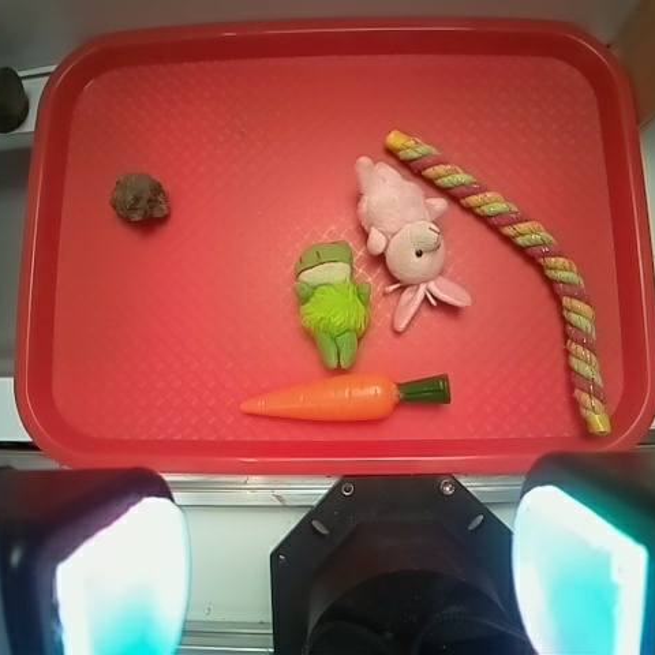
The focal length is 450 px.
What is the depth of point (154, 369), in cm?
29.4
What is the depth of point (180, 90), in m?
0.313
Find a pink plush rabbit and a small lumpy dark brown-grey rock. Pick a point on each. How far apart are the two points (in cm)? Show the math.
Pink plush rabbit: at (403, 238), depth ≈ 27.0 cm
Small lumpy dark brown-grey rock: at (139, 195), depth ≈ 27.9 cm
Offset in the image plane ≈ 16.6 cm
Depth offset = 27.9 - 27.0 = 0.9 cm
Total distance = sqrt(offset in the image plane^2 + depth offset^2) = sqrt(16.6^2 + 0.9^2) = 16.6 cm
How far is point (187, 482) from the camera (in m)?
0.288
